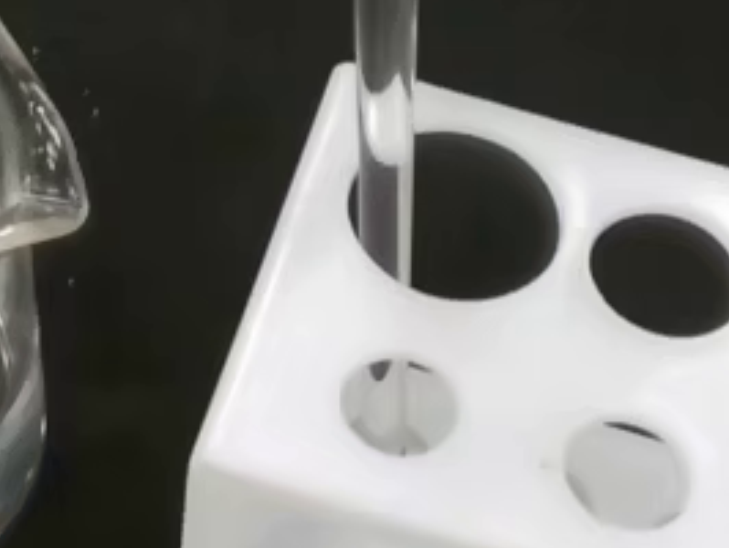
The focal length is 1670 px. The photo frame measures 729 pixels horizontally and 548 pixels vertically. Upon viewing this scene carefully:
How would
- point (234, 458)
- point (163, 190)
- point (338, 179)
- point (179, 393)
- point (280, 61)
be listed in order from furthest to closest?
point (280, 61) > point (163, 190) > point (179, 393) > point (338, 179) > point (234, 458)

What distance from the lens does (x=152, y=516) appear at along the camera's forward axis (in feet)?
0.988

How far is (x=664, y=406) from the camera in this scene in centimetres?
22.3

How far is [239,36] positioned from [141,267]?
0.063 meters

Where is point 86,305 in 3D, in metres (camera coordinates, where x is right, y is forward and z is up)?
(-0.054, 0.322, -0.006)

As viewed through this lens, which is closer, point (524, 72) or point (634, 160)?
point (634, 160)

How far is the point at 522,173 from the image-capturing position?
24.7 centimetres

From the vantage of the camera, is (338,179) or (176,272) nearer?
(338,179)

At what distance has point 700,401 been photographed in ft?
0.736

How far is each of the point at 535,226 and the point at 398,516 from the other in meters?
0.057

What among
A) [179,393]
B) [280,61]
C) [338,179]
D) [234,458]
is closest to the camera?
[234,458]

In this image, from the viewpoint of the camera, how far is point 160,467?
1.005 feet

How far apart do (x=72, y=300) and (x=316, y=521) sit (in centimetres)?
12.5

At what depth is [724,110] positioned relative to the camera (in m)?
0.369

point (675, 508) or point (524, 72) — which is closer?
point (675, 508)

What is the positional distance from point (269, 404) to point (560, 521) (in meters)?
0.040

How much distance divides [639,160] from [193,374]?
0.356ft

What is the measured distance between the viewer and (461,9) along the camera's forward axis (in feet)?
1.231

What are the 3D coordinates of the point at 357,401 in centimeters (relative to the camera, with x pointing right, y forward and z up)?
(-0.1, 22.1, -1.7)

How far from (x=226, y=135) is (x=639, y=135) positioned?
0.088 m

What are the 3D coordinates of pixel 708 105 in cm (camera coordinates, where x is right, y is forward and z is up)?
(7.4, 36.8, 3.6)

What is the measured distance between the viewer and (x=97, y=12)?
1.188ft

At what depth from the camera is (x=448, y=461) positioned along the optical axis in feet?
0.703
